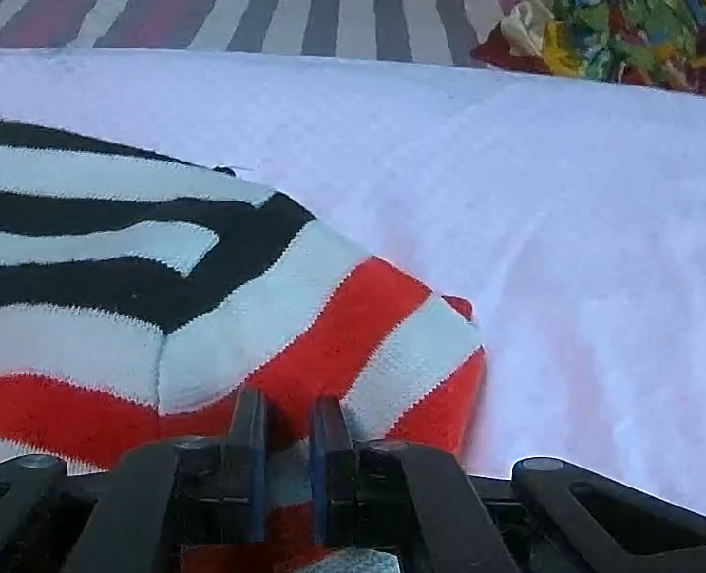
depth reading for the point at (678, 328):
225 millimetres.
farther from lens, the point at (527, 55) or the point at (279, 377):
The point at (527, 55).
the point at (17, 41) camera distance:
951 millimetres.
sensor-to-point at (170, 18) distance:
1007 millimetres.
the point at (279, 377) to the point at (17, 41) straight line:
1023 millimetres.
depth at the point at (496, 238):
256 millimetres.
